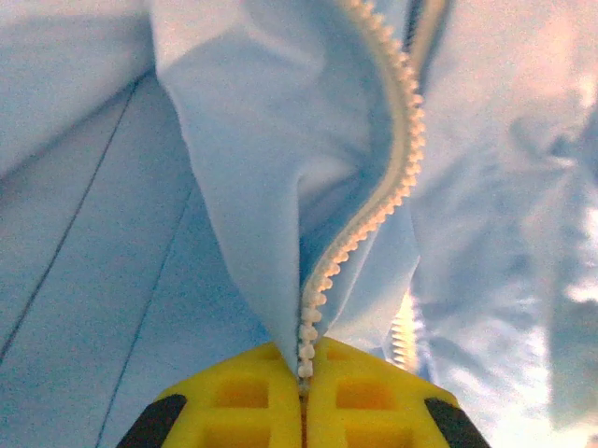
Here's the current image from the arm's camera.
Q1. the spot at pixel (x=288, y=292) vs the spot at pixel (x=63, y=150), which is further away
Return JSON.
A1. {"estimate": "spot at pixel (x=63, y=150)"}

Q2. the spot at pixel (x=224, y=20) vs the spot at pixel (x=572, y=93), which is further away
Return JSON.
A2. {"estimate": "spot at pixel (x=572, y=93)"}

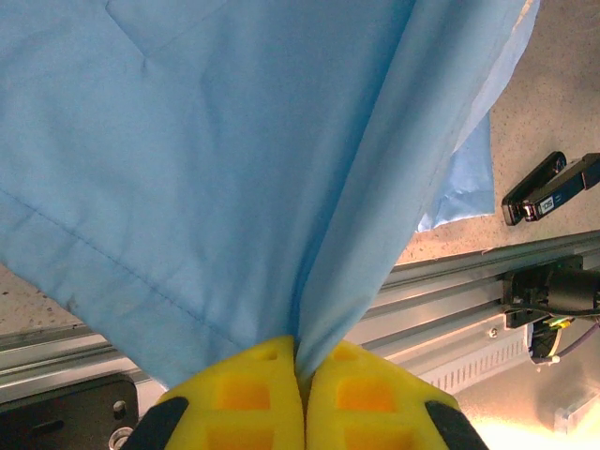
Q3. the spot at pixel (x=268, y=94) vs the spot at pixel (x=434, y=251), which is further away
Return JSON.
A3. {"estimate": "spot at pixel (x=434, y=251)"}

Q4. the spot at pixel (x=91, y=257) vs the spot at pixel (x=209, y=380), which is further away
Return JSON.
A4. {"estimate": "spot at pixel (x=91, y=257)"}

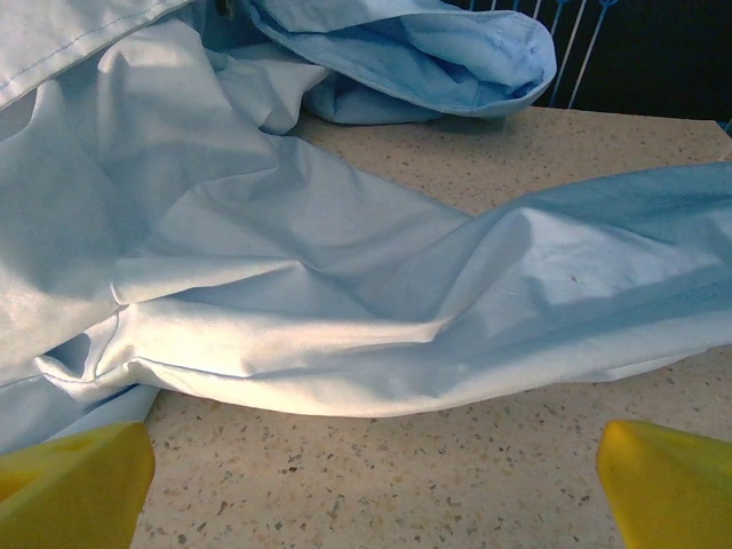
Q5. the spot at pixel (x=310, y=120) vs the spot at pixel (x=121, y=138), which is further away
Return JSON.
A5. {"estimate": "spot at pixel (x=310, y=120)"}

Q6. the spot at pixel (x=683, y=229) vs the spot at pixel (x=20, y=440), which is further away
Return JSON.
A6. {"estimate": "spot at pixel (x=683, y=229)"}

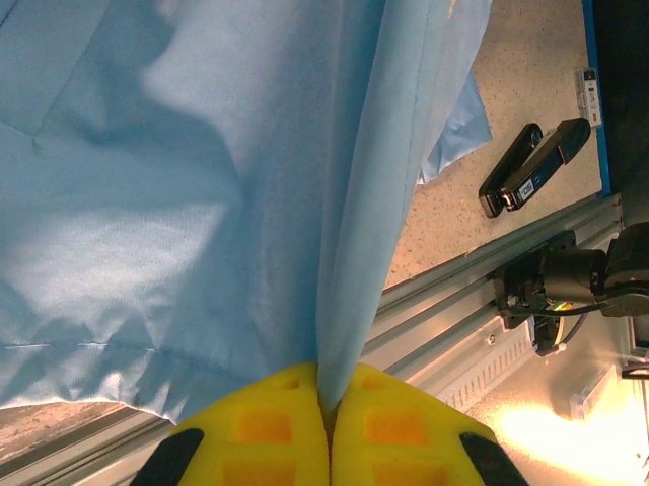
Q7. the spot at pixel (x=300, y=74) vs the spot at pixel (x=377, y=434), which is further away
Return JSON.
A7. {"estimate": "spot at pixel (x=300, y=74)"}

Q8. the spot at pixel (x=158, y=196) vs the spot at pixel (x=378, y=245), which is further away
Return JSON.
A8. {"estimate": "spot at pixel (x=158, y=196)"}

